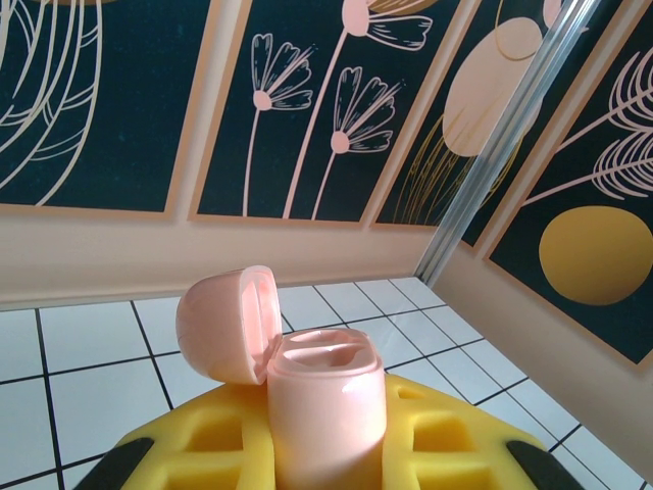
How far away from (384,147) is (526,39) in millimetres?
334

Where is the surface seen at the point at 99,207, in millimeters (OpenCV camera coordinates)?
(-260, -46, 463)

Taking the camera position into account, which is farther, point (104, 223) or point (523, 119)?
point (523, 119)

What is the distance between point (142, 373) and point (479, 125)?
0.707 metres

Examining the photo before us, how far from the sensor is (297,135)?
558 millimetres

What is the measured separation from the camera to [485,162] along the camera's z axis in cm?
83.4

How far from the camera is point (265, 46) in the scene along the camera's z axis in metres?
0.465

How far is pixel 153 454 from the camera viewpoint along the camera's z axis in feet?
0.201

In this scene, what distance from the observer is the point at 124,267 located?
1.719ft

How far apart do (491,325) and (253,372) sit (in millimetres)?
867

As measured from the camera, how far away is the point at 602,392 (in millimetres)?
692

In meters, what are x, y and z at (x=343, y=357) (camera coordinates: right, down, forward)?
(0.004, 0.022, 0.080)

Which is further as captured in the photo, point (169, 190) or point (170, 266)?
point (170, 266)

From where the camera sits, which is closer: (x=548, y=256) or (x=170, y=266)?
(x=170, y=266)

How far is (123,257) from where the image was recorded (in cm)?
51.5

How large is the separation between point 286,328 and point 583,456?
47.1cm

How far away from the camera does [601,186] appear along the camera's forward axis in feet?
2.284

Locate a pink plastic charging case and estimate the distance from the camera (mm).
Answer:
[324, 392], 63 mm
